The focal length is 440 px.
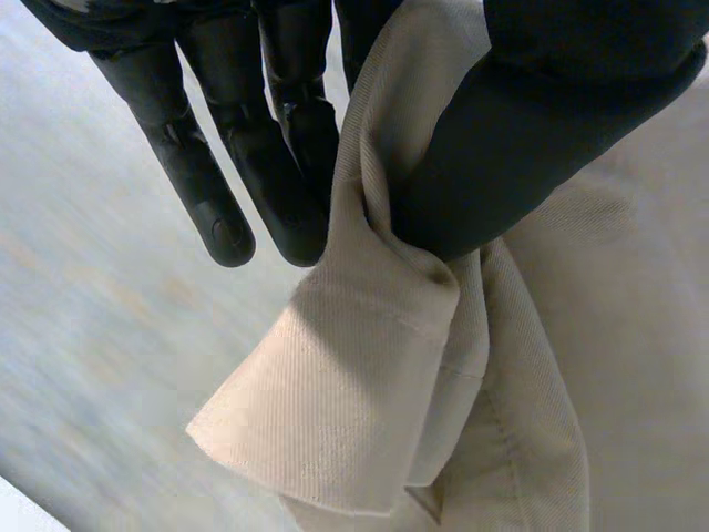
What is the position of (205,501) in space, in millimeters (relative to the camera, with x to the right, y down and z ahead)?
(-202, 312, 580)

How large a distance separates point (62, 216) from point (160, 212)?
130 mm

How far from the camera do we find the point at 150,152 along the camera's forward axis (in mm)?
613

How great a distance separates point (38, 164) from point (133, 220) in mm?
151

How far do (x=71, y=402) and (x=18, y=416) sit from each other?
2.64 inches

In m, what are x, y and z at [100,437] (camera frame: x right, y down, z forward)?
(-0.340, 0.223, 0.574)

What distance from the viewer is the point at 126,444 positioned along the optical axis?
22.68 inches

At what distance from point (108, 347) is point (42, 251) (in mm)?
159

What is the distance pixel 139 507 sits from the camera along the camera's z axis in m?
0.572

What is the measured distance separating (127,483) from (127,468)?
0.020 metres

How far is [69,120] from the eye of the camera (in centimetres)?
60.5

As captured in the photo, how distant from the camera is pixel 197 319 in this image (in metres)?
0.599

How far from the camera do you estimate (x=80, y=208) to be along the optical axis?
596mm

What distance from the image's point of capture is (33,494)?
0.560 m

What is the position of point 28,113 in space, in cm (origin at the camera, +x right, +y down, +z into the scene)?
(-45.6, -21.8, 60.0)

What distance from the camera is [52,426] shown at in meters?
0.569

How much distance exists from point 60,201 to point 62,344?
196mm

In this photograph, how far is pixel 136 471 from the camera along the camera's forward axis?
1.886 ft
